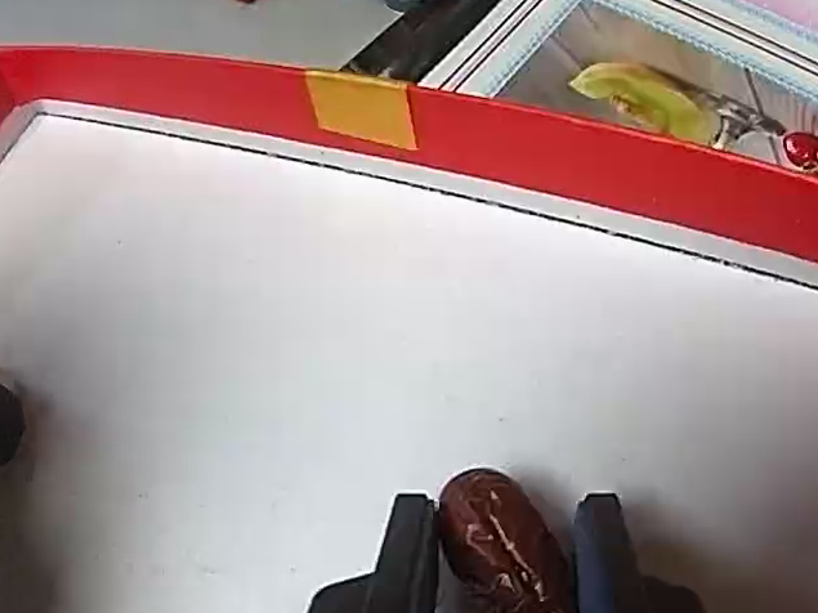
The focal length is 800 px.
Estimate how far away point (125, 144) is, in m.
0.196
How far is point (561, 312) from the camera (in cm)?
14.9
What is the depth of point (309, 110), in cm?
16.5
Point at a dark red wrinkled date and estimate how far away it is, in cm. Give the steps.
Position in the image: (505, 551)
Opposite edges: (469, 594), (555, 539)
Apparent span = √((555 - 469)² + (594 - 539)²) = 102 px
Real span ≈ 1.6 cm
Distance from the camera = focal length × real span / apparent span = 800 × 1.6 / 102 = 12.5 cm
